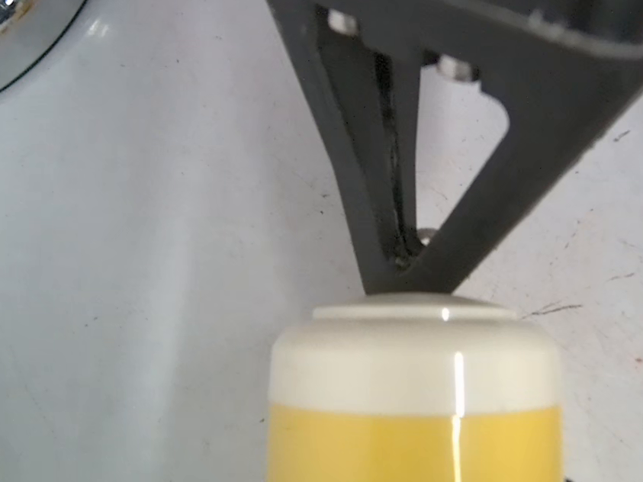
Which of these two is further from the camera: the point at (422, 260), the point at (175, 267)?
a: the point at (422, 260)
b: the point at (175, 267)
Answer:
b
The point at (133, 283) vs the point at (409, 351), which is nearer the lens?
a: the point at (409, 351)
b: the point at (133, 283)
Answer:
a
Is the point at (101, 410) out past 7 cm from the camera?
a: Yes
b: No
Answer:
a
If I drew a straight line from the point at (257, 216) to the point at (409, 351), how long would it be?
a: 40 cm
b: 10 cm
c: 20 cm
Answer:
b
Between the point at (257, 216) and the point at (23, 117), which is further from where the shot was taken?
a: the point at (257, 216)
b: the point at (23, 117)
Answer:
b
